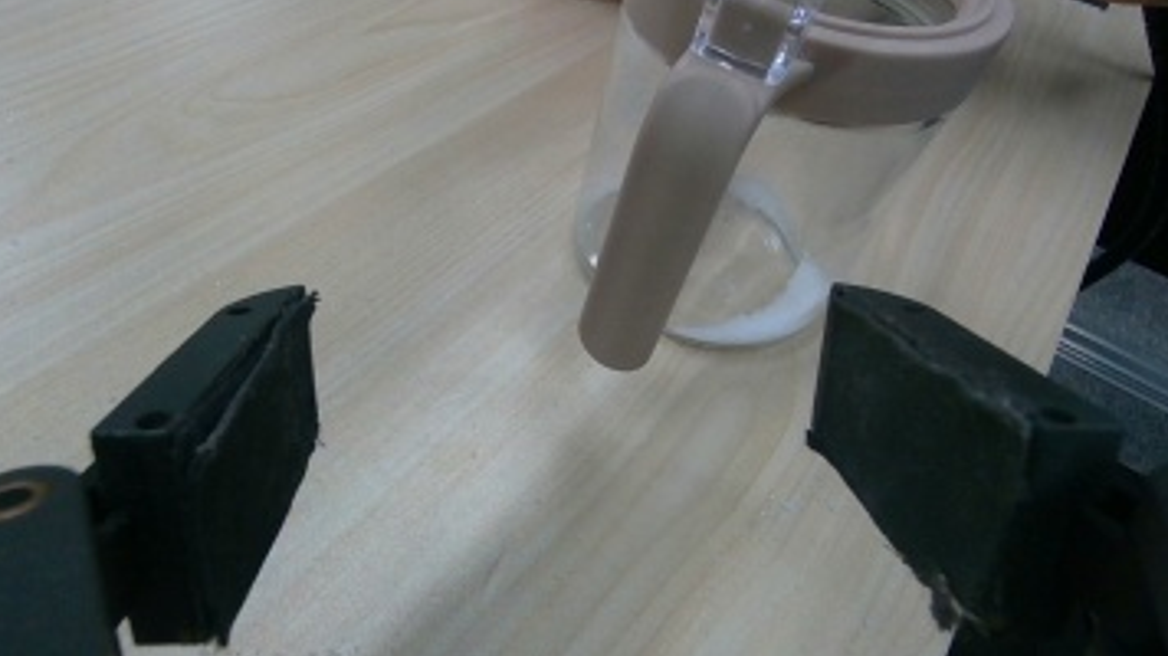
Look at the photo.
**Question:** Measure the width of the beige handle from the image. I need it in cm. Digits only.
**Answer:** 1.7

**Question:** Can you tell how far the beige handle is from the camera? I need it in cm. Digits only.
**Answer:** 12.1

